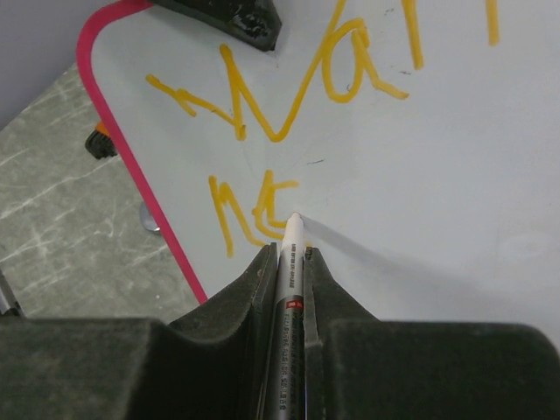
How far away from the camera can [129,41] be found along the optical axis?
16.3 centimetres

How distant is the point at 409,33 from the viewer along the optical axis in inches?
5.89

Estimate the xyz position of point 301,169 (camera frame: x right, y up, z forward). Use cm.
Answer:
(1.0, 1.9, 18.0)

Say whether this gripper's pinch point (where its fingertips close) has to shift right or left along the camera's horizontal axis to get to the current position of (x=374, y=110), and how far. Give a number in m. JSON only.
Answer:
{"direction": "right", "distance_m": 0.036}

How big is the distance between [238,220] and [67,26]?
0.488m

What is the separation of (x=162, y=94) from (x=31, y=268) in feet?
1.158

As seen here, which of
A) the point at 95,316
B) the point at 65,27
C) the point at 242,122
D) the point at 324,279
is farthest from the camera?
the point at 65,27

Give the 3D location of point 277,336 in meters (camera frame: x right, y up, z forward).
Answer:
(0.000, -0.034, 0.101)

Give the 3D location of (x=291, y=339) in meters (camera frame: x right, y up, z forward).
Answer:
(0.003, -0.034, 0.100)

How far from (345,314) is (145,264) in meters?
0.337

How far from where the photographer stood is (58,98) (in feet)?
1.697

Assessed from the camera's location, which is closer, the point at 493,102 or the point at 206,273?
the point at 493,102

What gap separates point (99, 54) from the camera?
0.549ft

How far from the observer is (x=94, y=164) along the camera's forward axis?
0.453 meters

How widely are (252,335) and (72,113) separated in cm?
51.5

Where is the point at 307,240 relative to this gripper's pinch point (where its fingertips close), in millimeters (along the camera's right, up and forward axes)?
(9, 2, 47)

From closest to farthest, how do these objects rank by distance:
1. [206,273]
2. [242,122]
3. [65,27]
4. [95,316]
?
1. [242,122]
2. [206,273]
3. [95,316]
4. [65,27]

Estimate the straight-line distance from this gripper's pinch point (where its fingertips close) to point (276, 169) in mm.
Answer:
50

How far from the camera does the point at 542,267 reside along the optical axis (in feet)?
0.622

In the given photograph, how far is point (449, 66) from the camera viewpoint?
0.153 m

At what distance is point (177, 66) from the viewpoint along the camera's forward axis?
0.544ft

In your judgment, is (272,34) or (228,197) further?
(228,197)

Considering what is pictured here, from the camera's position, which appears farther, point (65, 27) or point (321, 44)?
point (65, 27)

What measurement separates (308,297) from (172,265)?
0.302 m

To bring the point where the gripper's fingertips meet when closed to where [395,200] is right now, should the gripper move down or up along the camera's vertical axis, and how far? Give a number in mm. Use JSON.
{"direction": "up", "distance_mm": 22}

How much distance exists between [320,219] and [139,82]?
104mm

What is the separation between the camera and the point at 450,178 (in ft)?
0.570
